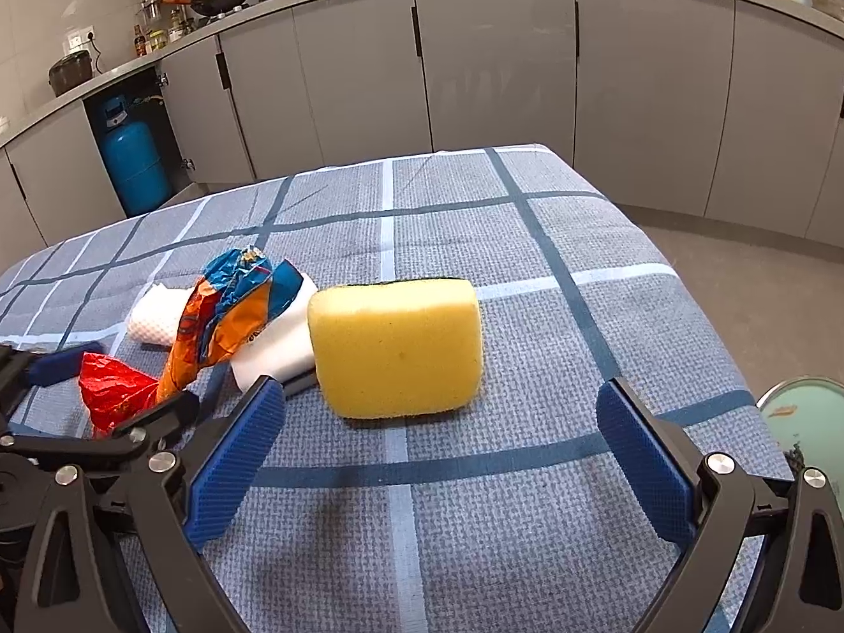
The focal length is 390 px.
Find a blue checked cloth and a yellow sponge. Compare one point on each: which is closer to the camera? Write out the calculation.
Blue checked cloth: at (481, 542), depth ≈ 12.1 cm
Yellow sponge: at (397, 349), depth ≈ 14.8 cm
Compare the depths: 12.1 < 14.8
Answer: blue checked cloth
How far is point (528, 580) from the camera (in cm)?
10.6
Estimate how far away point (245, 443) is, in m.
0.084
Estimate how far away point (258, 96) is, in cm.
123.8
